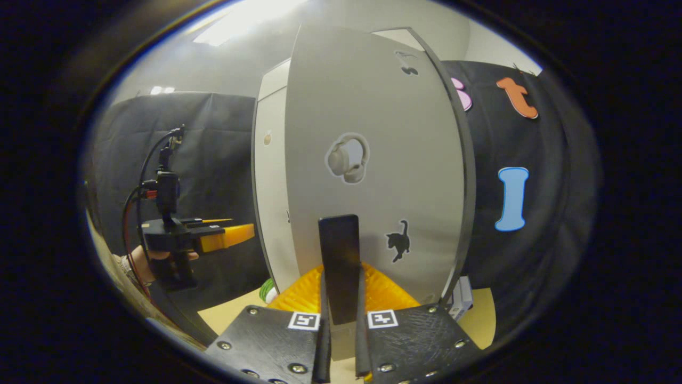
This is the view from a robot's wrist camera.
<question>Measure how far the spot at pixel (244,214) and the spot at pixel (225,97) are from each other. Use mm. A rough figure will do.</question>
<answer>937 millimeters</answer>
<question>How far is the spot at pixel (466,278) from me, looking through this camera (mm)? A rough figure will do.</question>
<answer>418 millimeters</answer>
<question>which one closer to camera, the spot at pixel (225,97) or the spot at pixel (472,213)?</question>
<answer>the spot at pixel (472,213)</answer>
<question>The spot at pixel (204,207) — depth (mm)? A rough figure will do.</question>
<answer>783 millimeters</answer>
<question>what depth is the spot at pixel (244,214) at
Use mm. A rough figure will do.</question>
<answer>895 millimeters</answer>
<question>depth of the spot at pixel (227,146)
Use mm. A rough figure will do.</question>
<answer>865 millimeters</answer>
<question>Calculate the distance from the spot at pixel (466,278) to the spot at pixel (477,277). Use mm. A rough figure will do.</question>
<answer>304 millimeters</answer>
